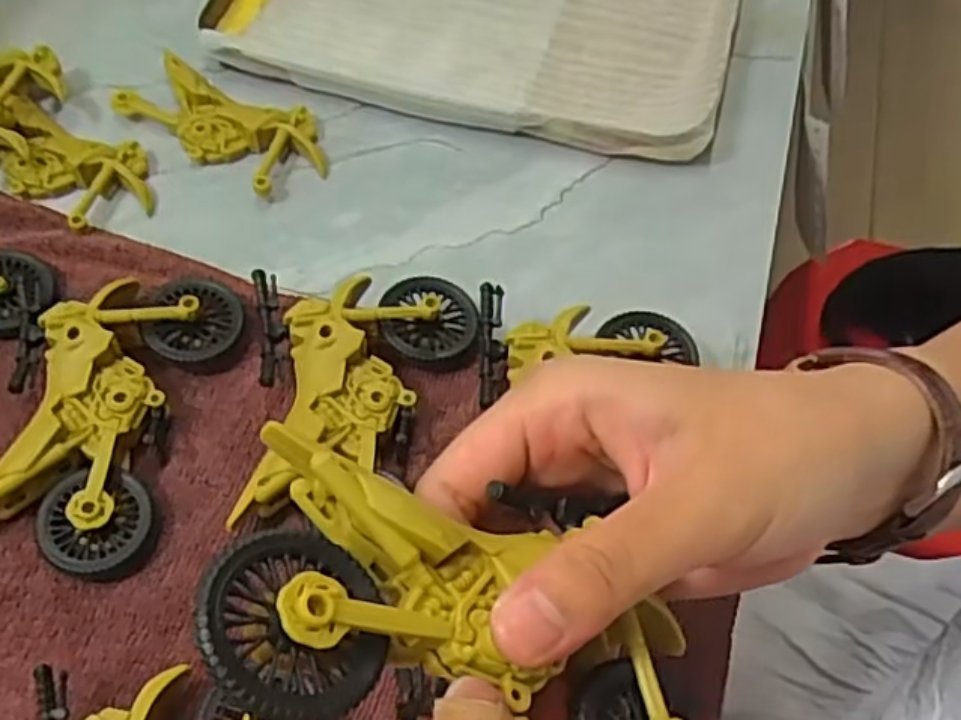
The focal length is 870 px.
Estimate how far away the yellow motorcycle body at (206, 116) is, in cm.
38.4
